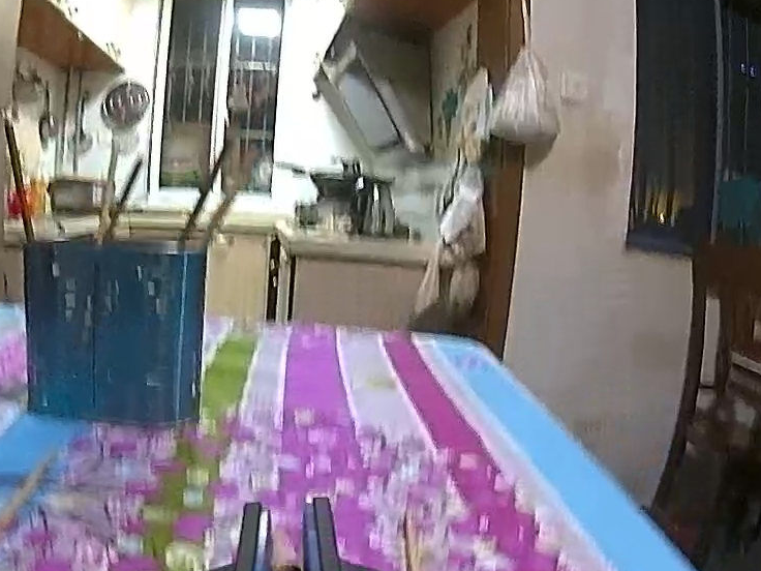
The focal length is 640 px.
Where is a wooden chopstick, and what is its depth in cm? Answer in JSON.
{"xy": [0, 524], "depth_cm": 32.2}
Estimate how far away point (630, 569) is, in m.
0.319
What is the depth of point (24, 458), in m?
0.412
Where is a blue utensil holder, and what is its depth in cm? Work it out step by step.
Pixel: (115, 314)
Opposite edges: (112, 421), (115, 240)
Size in pixels = √((115 - 112)² + (421 - 240)²) = 181 px
True size ≈ 14.0 cm
Distance = focal length × true size / size in pixels = 640 × 14.0 / 181 = 49.5 cm
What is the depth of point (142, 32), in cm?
335.5
